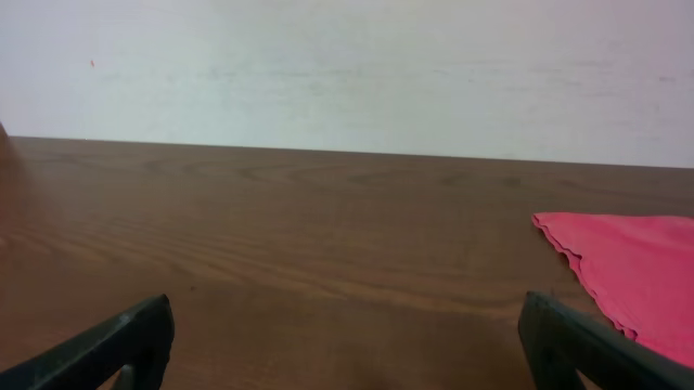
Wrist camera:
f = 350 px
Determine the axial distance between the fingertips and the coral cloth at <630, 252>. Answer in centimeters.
approximately 23.7 centimeters
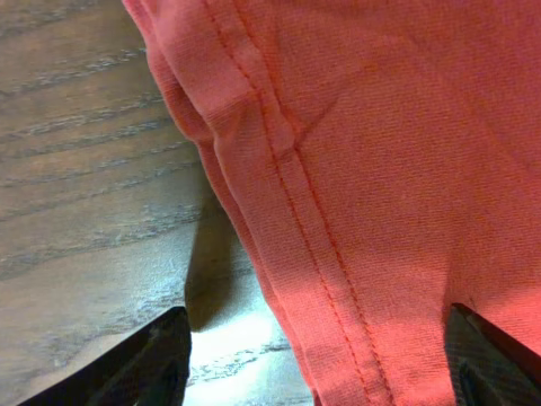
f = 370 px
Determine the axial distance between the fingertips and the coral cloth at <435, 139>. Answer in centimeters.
approximately 1.2 centimeters
